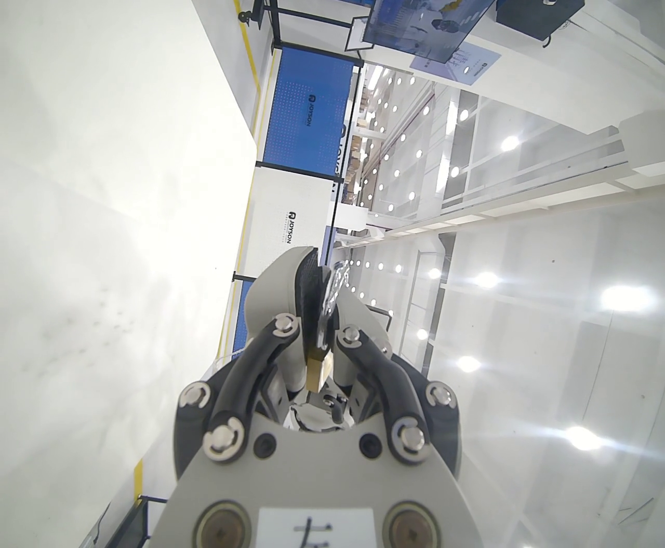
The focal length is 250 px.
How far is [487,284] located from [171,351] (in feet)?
27.54

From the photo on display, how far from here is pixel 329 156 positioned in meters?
3.03

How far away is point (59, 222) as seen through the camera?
157 millimetres

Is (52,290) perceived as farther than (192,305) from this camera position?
No

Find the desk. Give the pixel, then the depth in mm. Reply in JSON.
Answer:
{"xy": [104, 207], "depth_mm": 195}

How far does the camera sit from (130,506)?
1.62 metres

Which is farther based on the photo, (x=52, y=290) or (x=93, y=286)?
(x=93, y=286)

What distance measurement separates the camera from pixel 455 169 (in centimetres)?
780.0

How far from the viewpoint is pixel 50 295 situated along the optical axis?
0.16 m

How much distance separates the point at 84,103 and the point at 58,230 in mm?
89

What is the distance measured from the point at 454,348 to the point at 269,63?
28.334ft

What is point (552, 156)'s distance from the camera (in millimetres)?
5419

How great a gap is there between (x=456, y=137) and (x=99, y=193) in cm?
985.2

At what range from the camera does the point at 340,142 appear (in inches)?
118.30

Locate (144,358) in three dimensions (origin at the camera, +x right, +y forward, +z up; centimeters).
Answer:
(-22.9, 30.8, -10.8)

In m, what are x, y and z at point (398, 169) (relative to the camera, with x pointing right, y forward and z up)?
(2.912, 9.465, 4.015)

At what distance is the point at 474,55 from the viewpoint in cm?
248.6

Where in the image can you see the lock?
(317, 373)

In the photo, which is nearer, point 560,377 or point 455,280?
point 560,377
